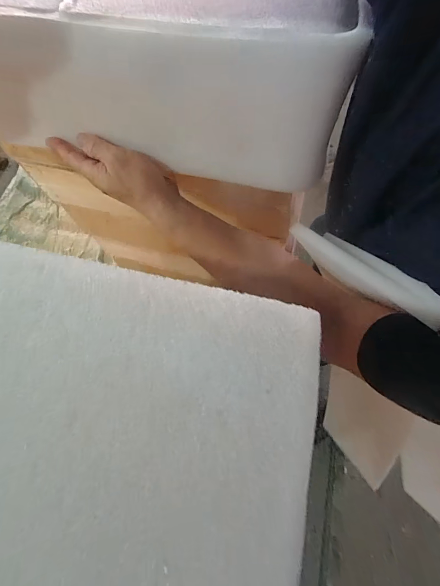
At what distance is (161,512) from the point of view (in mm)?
252

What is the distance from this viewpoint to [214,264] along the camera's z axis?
31.4 cm

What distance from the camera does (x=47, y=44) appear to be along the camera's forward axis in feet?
0.74

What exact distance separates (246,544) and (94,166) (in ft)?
1.10

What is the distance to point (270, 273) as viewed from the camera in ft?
1.03

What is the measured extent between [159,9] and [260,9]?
77 mm

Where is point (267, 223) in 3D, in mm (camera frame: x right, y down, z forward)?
(78, -122, 514)

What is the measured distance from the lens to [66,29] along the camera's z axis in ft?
0.68

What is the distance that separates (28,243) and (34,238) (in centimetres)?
2.7

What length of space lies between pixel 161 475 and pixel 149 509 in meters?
0.03

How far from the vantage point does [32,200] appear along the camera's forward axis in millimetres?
1213

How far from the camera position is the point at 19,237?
115.2 centimetres

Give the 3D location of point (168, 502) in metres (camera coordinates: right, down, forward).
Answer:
(-0.039, 0.147, 0.259)

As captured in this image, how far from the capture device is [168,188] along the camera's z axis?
0.32 meters

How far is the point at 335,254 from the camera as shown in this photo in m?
0.29

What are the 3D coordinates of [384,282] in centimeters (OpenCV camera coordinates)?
(13.1, -1.3, 25.9)

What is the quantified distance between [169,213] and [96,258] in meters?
0.91
